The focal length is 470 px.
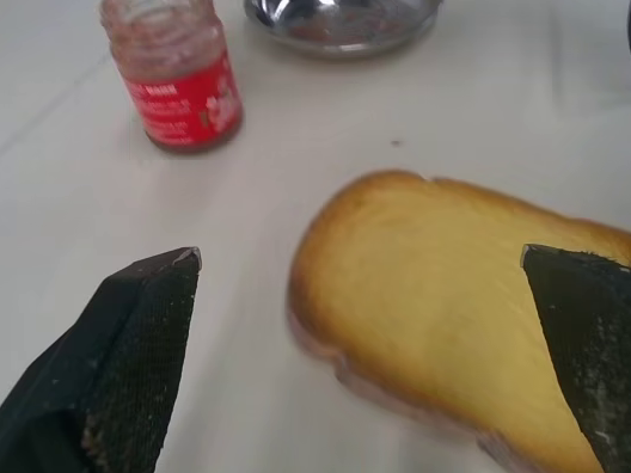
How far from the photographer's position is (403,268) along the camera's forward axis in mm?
186

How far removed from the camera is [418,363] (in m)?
0.162

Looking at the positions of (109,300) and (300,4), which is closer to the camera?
(109,300)

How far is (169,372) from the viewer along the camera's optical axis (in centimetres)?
8.3

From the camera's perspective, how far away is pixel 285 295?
0.674 feet

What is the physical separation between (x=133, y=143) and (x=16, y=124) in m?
0.087

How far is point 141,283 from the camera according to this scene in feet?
0.249

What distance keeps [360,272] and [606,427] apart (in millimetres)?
116

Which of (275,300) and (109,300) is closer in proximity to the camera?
(109,300)

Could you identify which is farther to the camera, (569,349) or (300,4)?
(300,4)

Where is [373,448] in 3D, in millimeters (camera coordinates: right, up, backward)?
(20, -73, -165)

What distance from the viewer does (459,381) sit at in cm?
15.7

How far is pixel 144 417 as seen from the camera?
0.072 m

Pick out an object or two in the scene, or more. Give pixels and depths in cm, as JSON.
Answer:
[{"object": "bread slice", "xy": [465, 313], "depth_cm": 17.2}]

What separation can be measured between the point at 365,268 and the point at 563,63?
0.688 ft

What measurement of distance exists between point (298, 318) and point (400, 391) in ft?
0.149

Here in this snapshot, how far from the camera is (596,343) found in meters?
0.076

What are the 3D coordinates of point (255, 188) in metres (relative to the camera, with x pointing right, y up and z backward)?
(-0.031, 0.025, -0.246)
